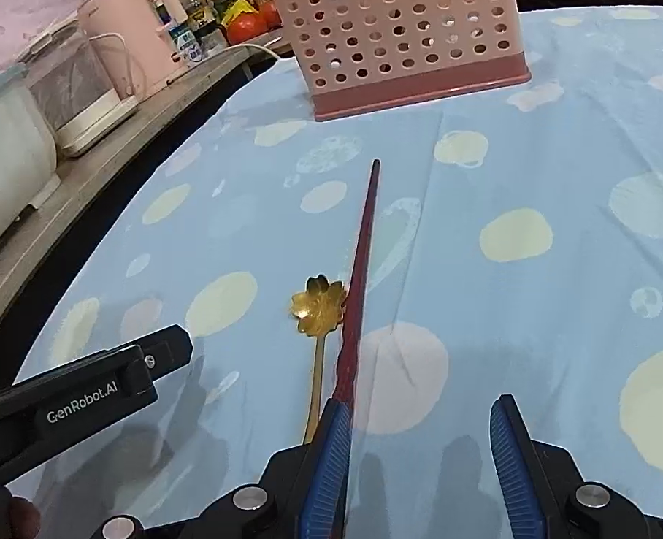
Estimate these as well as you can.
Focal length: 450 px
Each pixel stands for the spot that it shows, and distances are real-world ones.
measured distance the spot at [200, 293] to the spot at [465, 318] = 6.2 in.
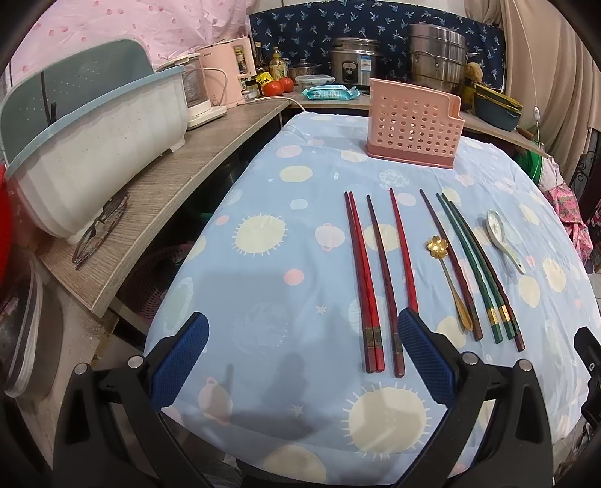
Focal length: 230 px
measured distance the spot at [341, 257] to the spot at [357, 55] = 37.8 in.
